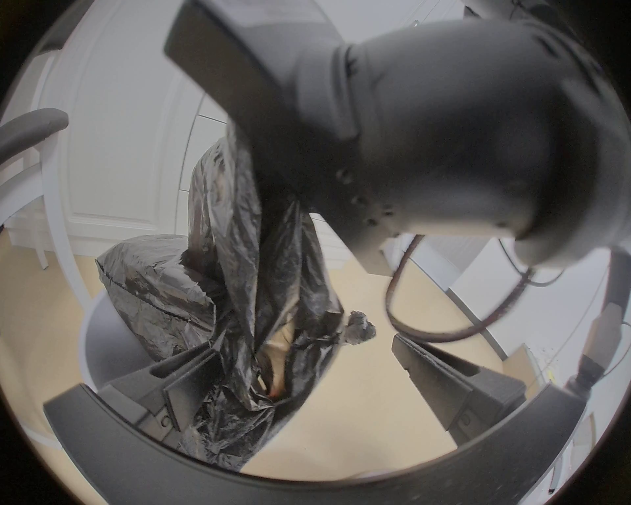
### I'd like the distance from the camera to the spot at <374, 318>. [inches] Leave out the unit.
29.4

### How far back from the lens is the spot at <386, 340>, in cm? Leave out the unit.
66.4

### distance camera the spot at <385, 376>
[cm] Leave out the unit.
49.7

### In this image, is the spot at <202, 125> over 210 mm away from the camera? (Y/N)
Y.

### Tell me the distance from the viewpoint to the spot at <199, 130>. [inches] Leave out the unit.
10.9

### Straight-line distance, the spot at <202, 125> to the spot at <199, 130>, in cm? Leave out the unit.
1.3

